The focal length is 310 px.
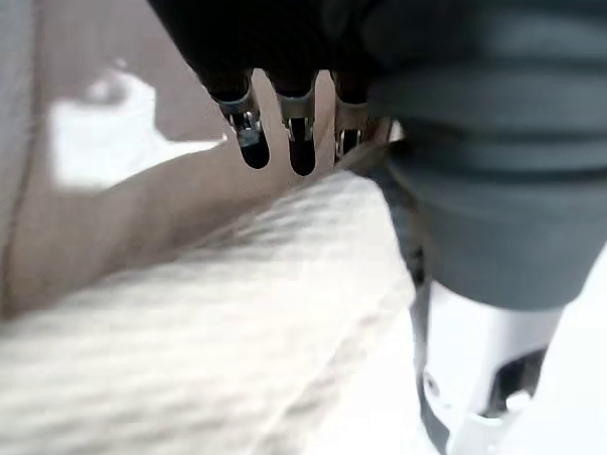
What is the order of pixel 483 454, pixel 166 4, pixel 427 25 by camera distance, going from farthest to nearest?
pixel 483 454, pixel 166 4, pixel 427 25

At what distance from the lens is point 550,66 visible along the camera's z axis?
4.5cm

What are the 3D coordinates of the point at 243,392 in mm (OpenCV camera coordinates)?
(-14, 38, 71)

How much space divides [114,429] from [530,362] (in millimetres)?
92

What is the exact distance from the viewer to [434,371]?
9.2 cm

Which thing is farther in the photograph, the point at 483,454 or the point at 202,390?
the point at 483,454

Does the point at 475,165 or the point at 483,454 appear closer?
the point at 475,165

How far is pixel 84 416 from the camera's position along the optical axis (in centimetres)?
6.0

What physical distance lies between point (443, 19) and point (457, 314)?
0.059m

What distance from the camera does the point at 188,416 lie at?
0.065 meters

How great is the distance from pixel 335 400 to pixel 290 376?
0.54 inches

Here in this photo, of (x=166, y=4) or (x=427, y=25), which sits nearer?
(x=427, y=25)

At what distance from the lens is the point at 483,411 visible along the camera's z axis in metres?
0.081

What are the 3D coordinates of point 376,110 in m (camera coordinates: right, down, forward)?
(0.015, -0.024, 0.066)

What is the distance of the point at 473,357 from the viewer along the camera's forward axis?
75 millimetres

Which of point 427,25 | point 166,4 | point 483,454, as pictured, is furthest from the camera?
point 483,454

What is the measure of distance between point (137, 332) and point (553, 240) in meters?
0.085

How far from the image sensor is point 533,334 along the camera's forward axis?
68mm

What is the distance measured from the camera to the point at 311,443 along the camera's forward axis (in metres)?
0.073

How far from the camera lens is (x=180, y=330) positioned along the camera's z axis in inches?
2.77

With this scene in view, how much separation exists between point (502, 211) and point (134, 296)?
7.8 cm

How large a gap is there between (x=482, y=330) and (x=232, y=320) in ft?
0.192

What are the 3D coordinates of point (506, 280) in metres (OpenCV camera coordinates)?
(0.041, 0.011, 0.063)
